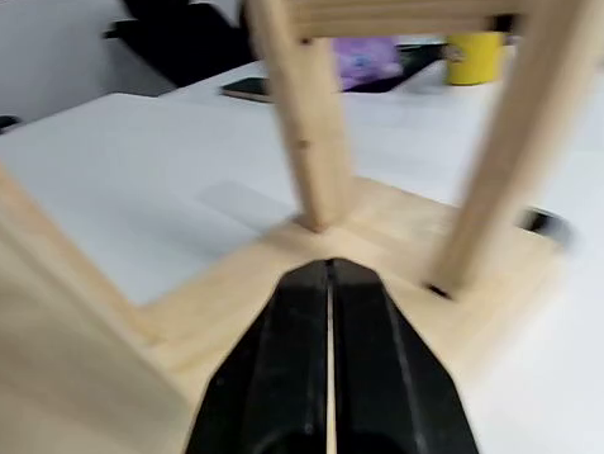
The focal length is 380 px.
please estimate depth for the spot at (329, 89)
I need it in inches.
9.2
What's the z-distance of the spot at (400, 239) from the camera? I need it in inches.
9.7
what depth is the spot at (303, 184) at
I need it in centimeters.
25.0
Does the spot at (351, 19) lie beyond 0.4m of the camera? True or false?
False
